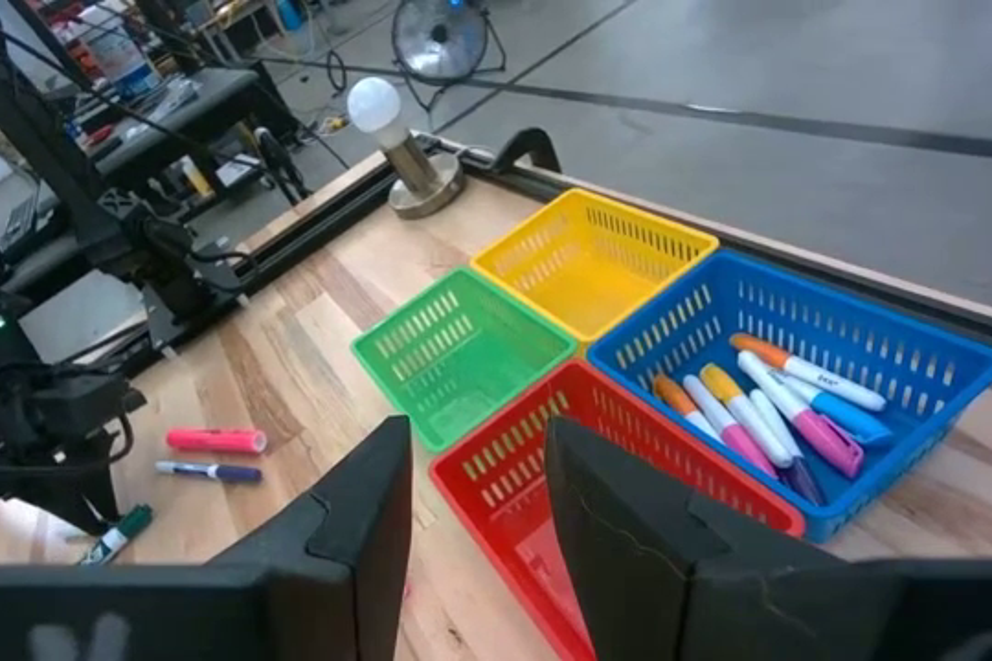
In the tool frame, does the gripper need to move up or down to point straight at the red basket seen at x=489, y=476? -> In the gripper's frame, pointing straight at the red basket seen at x=489, y=476 requires the gripper to move down.
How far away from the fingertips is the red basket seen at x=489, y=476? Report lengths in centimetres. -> I estimate 25.9 centimetres.
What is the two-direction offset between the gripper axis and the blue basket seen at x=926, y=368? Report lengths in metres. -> It's 0.233 metres to the right and 0.060 metres down.
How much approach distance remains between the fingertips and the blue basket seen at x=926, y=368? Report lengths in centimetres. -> 16.6 centimetres along the approach axis.
